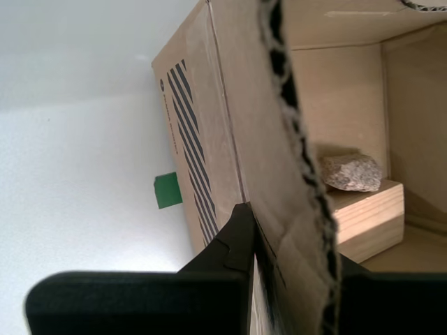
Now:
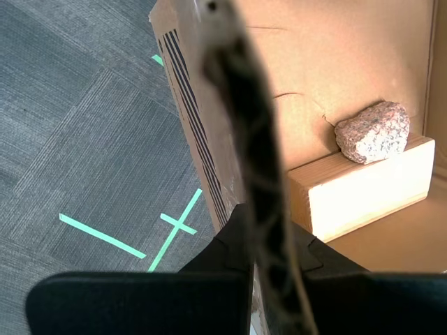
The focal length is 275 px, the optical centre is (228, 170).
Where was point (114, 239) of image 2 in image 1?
hidden
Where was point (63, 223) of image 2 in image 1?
hidden
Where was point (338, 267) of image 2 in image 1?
on the gripper
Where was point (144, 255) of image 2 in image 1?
hidden
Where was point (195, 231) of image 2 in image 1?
hidden
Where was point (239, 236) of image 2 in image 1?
on the gripper
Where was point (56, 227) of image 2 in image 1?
hidden
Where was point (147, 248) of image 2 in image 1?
hidden
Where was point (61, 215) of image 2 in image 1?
hidden
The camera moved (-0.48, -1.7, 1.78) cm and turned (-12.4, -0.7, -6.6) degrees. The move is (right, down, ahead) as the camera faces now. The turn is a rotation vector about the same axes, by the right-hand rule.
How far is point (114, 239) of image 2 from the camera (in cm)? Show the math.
Same point in image 1: hidden, so can't triangulate
Depth by eye ≈ 27.0 cm
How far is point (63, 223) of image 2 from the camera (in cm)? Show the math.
Same point in image 1: hidden, so can't triangulate
Depth by eye ≈ 25.2 cm
